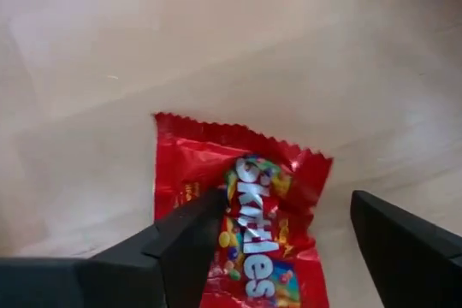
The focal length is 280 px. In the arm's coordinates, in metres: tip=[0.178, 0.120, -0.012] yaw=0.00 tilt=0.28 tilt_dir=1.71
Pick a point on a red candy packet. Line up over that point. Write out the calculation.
Red candy packet: pixel (245, 215)
Spot straight below the gripper: (289, 204)
Gap right in the picture ≈ -0.016 m
Gap up in the picture ≈ -0.001 m
Picture right, in the arm's axes = (cos(yaw), sin(yaw)) = (cos(0.00), sin(0.00)) = (1.000, 0.000)
Picture up, in the arm's axes = (-sin(yaw), cos(yaw)) = (0.000, 1.000)
Move = gap right * picture right + gap up * picture up = -0.016 * (1.000, 0.000) + (-0.001) * (0.000, 1.000) = (-0.016, -0.001) m
Target = tip + move = (0.178, 0.120) + (-0.016, -0.001) = (0.162, 0.119) m
Distance to move = sqrt((-0.016)^2 + (-0.001)^2) = 0.016 m
Already lined up (within 0.02 m)? 0.016 < 0.02, so yes
